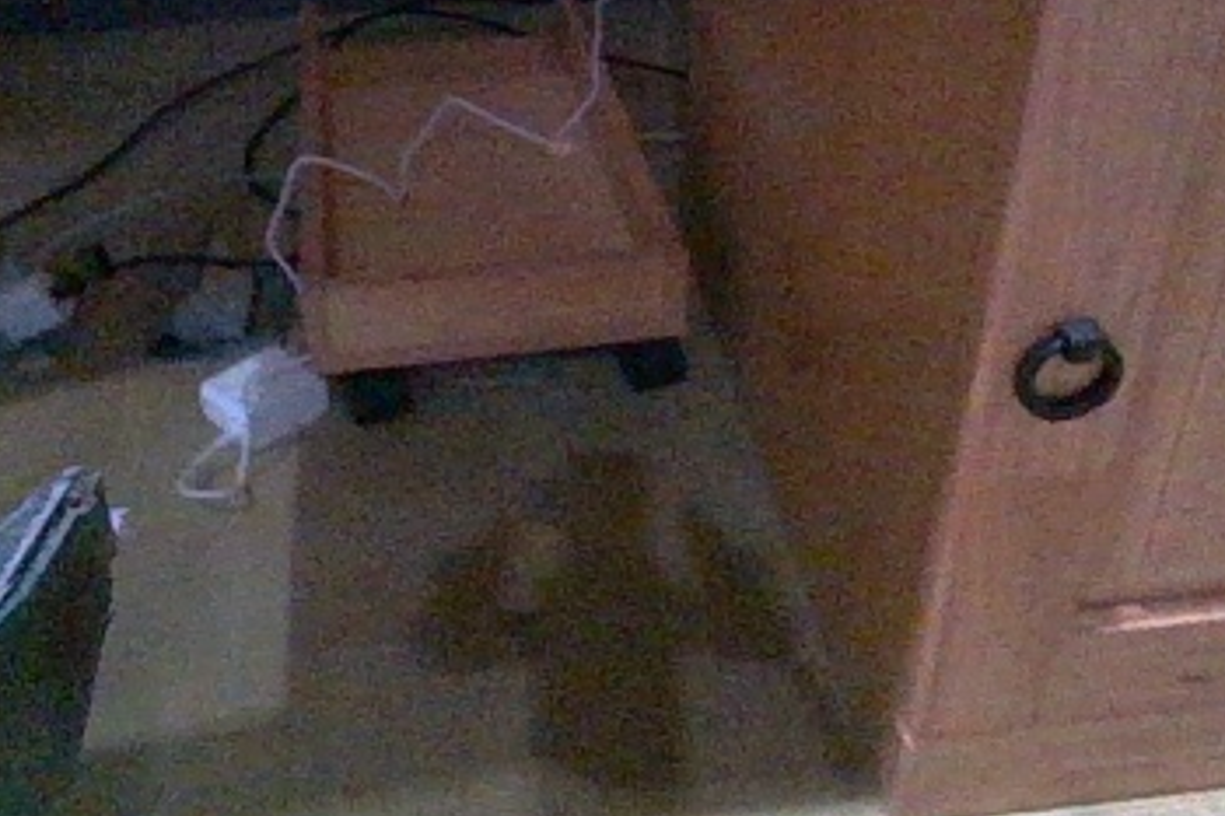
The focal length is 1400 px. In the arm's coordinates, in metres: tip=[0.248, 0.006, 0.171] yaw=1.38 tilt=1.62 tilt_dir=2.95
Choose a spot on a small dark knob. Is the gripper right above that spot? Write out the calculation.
Small dark knob: at (1079, 337)
Spot straight below the gripper: below the image
Error right in the image ≈ 0.173 m
Error up in the image ≈ 0.340 m
Image right, in the arm's axes = (cos(yaw), sin(yaw)) = (cos(1.38), sin(1.38)) = (0.190, 0.982)
Image up, in the arm's axes = (-sin(yaw), cos(yaw)) = (-0.982, 0.190)
Move = error right × image right + error up × image up = 0.173 × (0.190, 0.982) + 0.340 × (-0.982, 0.190) = (-0.301, 0.234) m
Target = tip + move = (0.248, 0.006) + (-0.301, 0.234) = (-0.053, 0.240) m
Length of the move = √((-0.301)² + 0.234²) = 0.381 m
Lined up (within 0.02 m)? 0.381 ≥ 0.02, so no
